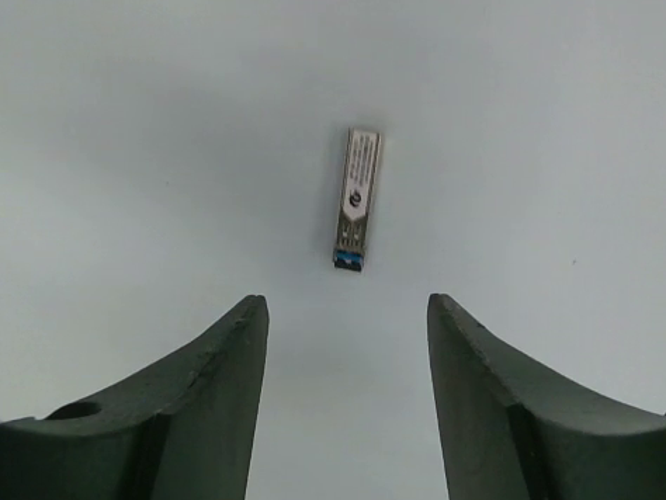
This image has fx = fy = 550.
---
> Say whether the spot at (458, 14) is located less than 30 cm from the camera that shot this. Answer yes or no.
yes
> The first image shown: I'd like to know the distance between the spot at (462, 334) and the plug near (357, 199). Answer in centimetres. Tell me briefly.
~11.7 cm
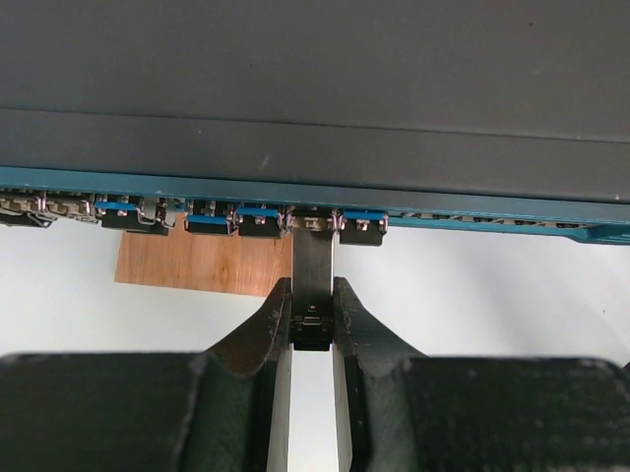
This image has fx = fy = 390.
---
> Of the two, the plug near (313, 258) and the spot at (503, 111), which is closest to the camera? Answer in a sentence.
It looks like the spot at (503, 111) is nearer.
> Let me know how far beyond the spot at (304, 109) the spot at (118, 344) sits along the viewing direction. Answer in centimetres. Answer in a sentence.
I'd say 29.2 cm.
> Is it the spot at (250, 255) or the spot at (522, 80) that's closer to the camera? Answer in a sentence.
The spot at (522, 80) is closest.
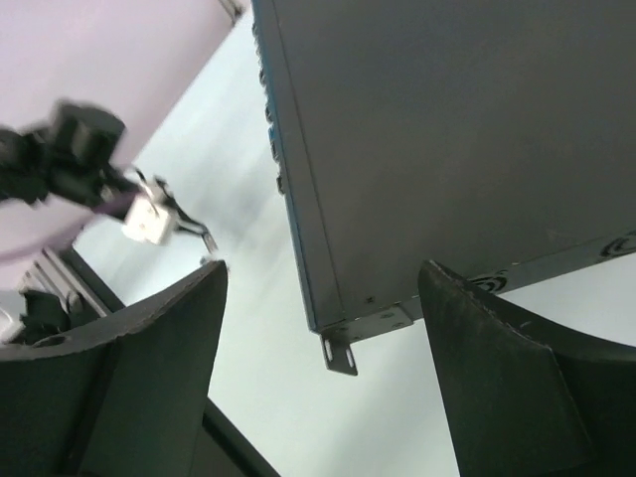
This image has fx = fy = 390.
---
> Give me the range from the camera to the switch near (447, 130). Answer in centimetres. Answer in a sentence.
I'd estimate 22.0 cm.
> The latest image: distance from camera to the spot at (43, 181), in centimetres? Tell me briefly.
43.1 cm from the camera.
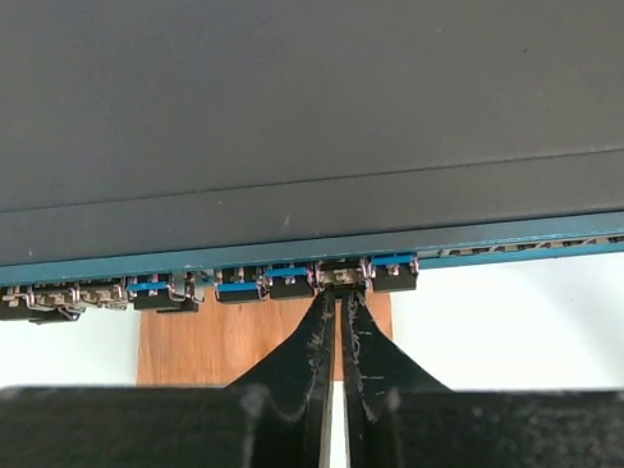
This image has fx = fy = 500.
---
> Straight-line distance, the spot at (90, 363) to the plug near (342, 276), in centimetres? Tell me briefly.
Roughly 38.6 cm.
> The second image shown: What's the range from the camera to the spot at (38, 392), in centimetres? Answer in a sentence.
It's roughly 3.2 cm from the lens.
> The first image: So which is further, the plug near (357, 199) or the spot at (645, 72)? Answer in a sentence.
The plug near (357, 199), it's more distant.
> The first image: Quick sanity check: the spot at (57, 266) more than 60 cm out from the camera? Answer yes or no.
no
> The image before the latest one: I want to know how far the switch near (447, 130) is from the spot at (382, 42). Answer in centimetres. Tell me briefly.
10.5 cm or so.
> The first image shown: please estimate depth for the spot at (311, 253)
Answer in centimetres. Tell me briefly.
Roughly 23.8 cm.
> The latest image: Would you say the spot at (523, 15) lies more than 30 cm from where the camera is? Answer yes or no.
no
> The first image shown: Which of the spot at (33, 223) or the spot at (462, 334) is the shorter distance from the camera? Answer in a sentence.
It's the spot at (462, 334).
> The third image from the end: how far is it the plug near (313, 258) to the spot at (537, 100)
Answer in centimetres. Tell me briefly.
About 7.7 cm.
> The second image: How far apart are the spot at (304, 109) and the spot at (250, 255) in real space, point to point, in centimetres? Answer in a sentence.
They're about 30.3 cm apart.
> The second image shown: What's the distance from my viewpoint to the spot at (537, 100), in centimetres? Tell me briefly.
Close to 9.8 cm.
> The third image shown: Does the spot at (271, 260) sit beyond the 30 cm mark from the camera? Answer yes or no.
yes
